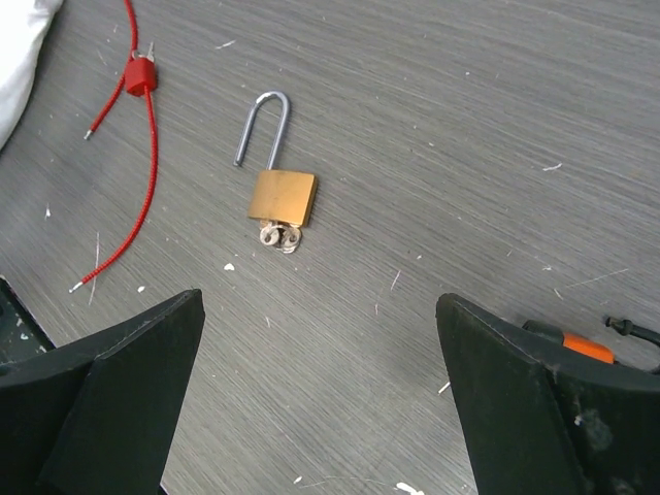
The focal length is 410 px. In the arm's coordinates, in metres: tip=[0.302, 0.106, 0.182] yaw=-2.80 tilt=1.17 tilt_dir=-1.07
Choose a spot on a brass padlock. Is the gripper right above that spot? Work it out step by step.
Brass padlock: at (283, 198)
Spot straight below the gripper: (399, 331)
Offset right in the image ≈ -0.090 m
Offset up in the image ≈ 0.112 m
Image right, in the arm's axes = (cos(yaw), sin(yaw)) = (cos(-2.80), sin(-2.80)) = (-0.942, -0.335)
Image up, in the arm's axes = (-sin(yaw), cos(yaw)) = (0.335, -0.942)
Move = offset right × image right + offset up × image up = -0.090 × (-0.942, -0.335) + 0.112 × (0.335, -0.942) = (0.122, -0.075) m
New position = tip + move = (0.302, 0.106) + (0.122, -0.075) = (0.424, 0.031) m
Length of the move = √(0.122² + (-0.075)²) = 0.143 m
Lined up (within 0.02 m)? 0.143 ≥ 0.02, so no
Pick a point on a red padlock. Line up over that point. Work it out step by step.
Red padlock: at (140, 69)
Spot straight below the gripper: (399, 331)
Offset right in the image ≈ -0.263 m
Offset up in the image ≈ 0.286 m
Image right, in the arm's axes = (cos(yaw), sin(yaw)) = (cos(-2.80), sin(-2.80)) = (-0.942, -0.335)
Image up, in the arm's axes = (-sin(yaw), cos(yaw)) = (0.335, -0.942)
Move = offset right × image right + offset up × image up = -0.263 × (-0.942, -0.335) + 0.286 × (0.335, -0.942) = (0.344, -0.181) m
New position = tip + move = (0.302, 0.106) + (0.344, -0.181) = (0.646, -0.075) m
Length of the move = √(0.344² + (-0.181)²) = 0.389 m
Lined up before moving (within 0.02 m)? 0.389 ≥ 0.02, so no
